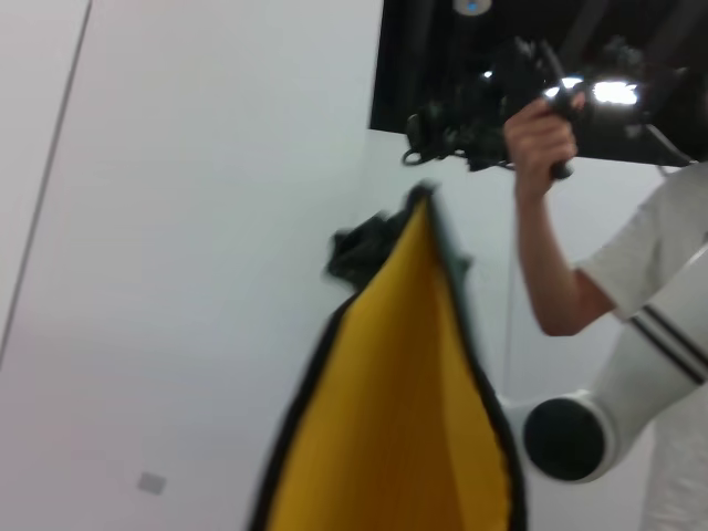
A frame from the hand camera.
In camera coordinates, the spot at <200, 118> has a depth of 86.5 cm.
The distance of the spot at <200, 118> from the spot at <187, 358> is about 30.5 cm.
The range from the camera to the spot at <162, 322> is 81.2 cm.
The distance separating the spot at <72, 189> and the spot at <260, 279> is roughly 25.0 cm.
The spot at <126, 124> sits 85.0 cm from the camera.
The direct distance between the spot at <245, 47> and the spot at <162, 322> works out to 36.7 cm.
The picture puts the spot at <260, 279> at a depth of 84.5 cm.
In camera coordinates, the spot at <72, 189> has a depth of 82.3 cm.
